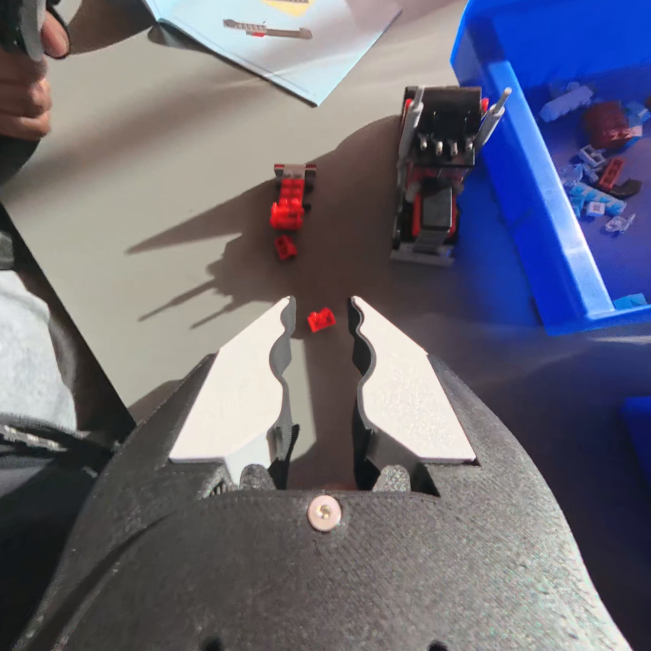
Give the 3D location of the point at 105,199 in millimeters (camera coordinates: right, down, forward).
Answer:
(-181, -103, 225)

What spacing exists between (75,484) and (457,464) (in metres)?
0.23

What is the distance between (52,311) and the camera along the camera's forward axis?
210mm

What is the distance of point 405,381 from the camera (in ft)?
0.28

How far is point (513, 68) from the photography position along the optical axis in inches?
7.69

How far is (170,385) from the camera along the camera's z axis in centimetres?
18.4

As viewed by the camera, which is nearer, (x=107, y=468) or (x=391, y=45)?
(x=107, y=468)

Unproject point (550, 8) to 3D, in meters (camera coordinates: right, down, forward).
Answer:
(0.139, -0.196, 0.169)

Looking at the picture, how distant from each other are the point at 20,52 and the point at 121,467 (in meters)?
0.30

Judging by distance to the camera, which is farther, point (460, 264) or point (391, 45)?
point (391, 45)

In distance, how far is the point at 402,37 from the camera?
0.777 feet

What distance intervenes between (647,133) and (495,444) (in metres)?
0.28

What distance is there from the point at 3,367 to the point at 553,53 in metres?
0.43

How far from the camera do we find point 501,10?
167 mm

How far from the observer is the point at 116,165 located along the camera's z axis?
0.760ft

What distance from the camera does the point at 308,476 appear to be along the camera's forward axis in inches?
6.46

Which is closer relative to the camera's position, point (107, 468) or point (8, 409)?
point (107, 468)
